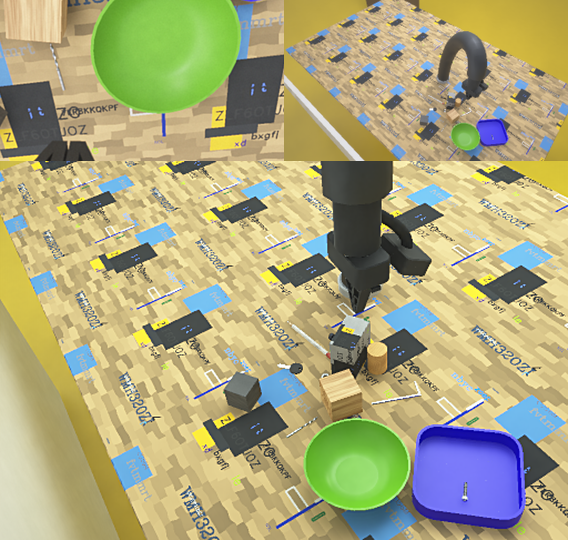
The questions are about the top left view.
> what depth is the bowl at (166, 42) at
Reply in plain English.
The estimated depth of the bowl at (166, 42) from the camera is 33.5 centimeters.
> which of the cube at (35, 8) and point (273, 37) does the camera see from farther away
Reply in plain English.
Out of the cube at (35, 8) and point (273, 37), the one further from the camera is point (273, 37).
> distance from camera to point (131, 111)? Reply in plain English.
Relative to the camera, point (131, 111) sits at a depth of 37.6 centimeters.
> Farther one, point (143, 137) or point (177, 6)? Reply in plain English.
Between point (143, 137) and point (177, 6), the more distant from the lens is point (143, 137).
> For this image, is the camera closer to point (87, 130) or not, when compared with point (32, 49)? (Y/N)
N.
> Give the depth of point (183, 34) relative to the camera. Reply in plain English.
Measured from the camera, point (183, 34) is 33.3 centimeters away.
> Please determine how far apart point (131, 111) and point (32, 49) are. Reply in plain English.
Point (32, 49) lies at a distance from point (131, 111) of about 14.9 centimeters.
